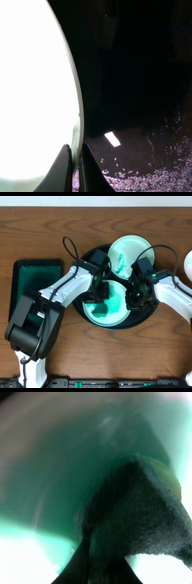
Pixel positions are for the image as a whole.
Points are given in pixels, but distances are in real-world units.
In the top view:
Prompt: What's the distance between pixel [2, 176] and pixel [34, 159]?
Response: ~4.0 cm.

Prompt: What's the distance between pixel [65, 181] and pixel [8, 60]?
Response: ~7.4 cm.

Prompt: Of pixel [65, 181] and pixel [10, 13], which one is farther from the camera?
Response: Pixel [10, 13].

